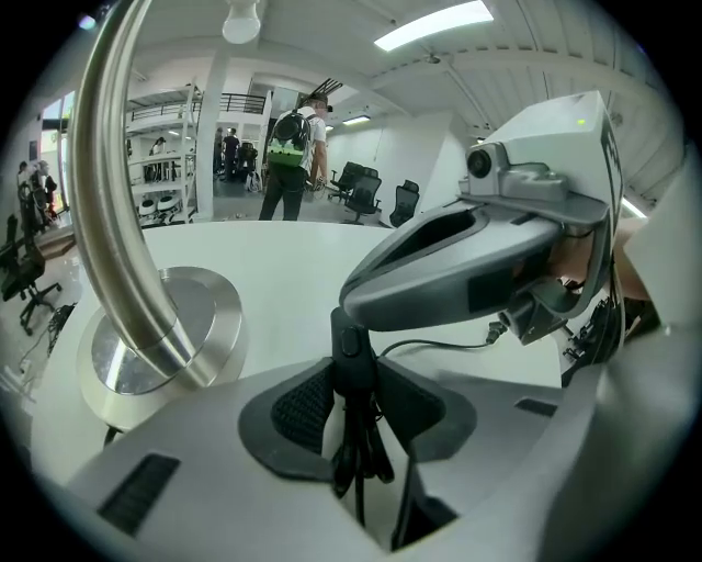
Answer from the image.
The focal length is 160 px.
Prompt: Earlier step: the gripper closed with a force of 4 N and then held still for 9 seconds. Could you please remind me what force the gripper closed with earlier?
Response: 4 N

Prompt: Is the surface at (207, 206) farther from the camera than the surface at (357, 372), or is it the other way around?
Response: the surface at (207, 206)

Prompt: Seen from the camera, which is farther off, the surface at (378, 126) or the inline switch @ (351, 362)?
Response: the surface at (378, 126)

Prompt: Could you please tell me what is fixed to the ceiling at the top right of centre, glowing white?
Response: A light fixture

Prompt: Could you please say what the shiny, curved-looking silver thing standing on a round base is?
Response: It is a metal pole, which looks bent through the fisheye lens.

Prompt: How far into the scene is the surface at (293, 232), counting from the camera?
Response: 33.6 cm

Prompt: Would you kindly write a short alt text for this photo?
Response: Fisheye view of grippers at a white table

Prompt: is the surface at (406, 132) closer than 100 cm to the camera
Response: no

